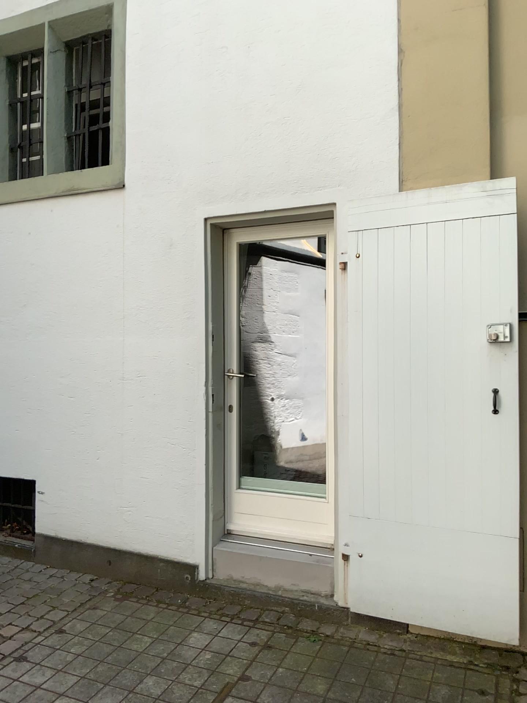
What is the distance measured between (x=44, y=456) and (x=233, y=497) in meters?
1.32

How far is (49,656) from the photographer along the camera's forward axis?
2721 mm

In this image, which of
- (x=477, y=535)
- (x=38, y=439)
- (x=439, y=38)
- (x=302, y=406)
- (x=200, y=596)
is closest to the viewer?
(x=477, y=535)

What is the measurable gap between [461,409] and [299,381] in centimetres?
198

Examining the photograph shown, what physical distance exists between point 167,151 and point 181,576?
98.0 inches

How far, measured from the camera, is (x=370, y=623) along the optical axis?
2.86 meters

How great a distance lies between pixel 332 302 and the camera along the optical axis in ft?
10.3

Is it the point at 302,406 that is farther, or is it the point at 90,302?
the point at 302,406

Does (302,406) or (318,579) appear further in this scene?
(302,406)

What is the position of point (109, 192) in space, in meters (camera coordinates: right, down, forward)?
(-0.96, -0.98, 3.64)

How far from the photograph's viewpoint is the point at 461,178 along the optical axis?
280 cm

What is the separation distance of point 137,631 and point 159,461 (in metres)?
0.92

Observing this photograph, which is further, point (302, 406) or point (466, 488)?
point (302, 406)

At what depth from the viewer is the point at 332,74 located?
9.96 ft

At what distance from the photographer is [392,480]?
2805 millimetres

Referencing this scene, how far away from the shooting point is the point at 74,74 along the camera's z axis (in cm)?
402

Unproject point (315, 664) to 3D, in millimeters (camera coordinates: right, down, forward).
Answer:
(228, 1404, 2605)

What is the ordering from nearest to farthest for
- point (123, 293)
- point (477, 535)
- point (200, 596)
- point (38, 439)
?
point (477, 535) → point (200, 596) → point (123, 293) → point (38, 439)

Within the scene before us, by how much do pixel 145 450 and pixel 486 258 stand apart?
216 cm

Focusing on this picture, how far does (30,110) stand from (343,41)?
2.40m

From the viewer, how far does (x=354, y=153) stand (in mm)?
2977

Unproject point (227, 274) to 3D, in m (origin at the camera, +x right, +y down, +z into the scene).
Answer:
(-0.22, -0.44, 3.45)

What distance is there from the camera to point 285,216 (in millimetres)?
3154
